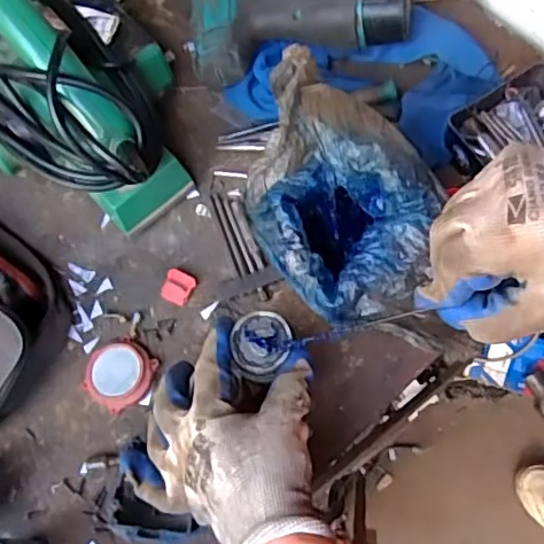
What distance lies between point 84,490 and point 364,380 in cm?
23.6

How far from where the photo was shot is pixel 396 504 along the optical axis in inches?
51.41

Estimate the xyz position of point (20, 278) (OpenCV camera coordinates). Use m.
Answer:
(-0.202, 0.006, 0.536)

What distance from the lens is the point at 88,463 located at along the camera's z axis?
1.672 ft

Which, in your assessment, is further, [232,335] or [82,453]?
[82,453]

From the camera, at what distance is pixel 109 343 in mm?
544

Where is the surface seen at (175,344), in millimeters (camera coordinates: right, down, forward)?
(-81, 62, 549)

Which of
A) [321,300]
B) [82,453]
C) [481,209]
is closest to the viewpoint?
[481,209]

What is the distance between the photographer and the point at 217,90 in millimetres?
634

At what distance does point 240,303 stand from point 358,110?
0.608ft

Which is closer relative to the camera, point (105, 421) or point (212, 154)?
point (105, 421)

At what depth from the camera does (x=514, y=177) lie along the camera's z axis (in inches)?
12.61

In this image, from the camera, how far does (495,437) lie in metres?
1.34

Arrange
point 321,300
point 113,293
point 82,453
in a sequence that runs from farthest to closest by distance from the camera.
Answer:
1. point 113,293
2. point 82,453
3. point 321,300

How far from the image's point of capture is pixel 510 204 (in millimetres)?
313

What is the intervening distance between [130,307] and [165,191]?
0.10 metres

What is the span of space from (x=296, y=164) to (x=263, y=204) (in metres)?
0.05

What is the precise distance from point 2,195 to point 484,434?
1097 millimetres

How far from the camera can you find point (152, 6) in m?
0.68

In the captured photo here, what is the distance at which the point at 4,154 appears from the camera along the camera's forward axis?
550 mm

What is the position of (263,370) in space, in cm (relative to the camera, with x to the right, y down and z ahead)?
(-0.6, 6.9, 45.0)

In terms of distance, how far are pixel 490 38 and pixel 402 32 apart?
0.09 metres
